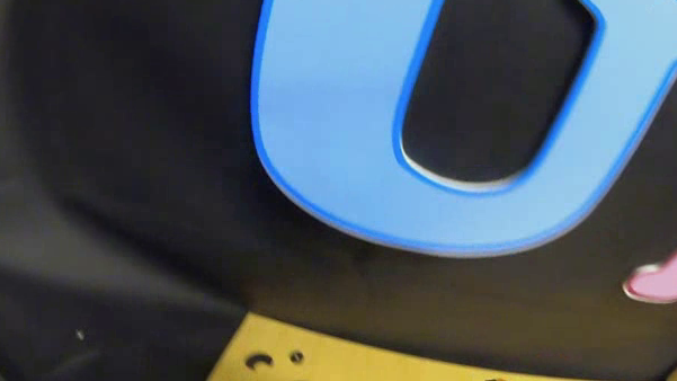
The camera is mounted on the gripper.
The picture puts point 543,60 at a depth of 20.7 centimetres.
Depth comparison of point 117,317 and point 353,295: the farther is point 117,317.
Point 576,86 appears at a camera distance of 21.0 centimetres.
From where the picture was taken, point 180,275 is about 47.1 centimetres away.
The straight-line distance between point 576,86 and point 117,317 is 70.0 centimetres.
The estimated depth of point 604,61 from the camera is 19.2 centimetres.
